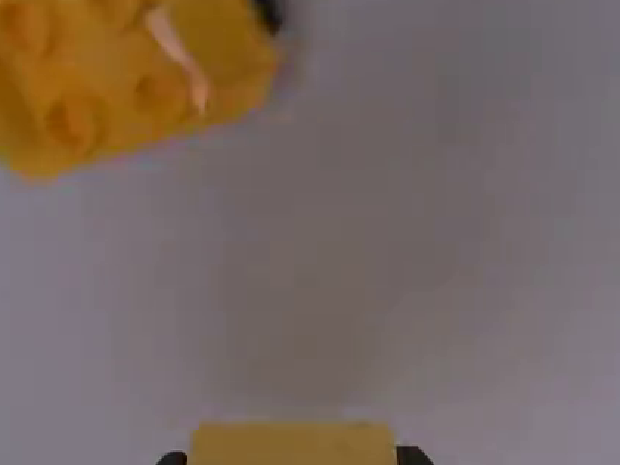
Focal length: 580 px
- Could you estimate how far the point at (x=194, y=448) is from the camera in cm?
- Roughly 8.7 centimetres
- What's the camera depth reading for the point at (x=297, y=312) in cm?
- Roughly 13.5 centimetres
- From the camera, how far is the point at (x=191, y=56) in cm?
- Roughly 8.9 centimetres
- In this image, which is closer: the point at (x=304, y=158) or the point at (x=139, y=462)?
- The point at (x=304, y=158)
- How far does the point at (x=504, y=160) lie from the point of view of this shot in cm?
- Roughly 11.8 centimetres
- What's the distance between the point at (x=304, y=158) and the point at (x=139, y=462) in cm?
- Roughly 10.1 centimetres
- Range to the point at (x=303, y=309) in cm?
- Roughly 13.5 centimetres
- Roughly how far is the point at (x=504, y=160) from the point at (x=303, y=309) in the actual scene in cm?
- Roughly 5.5 centimetres
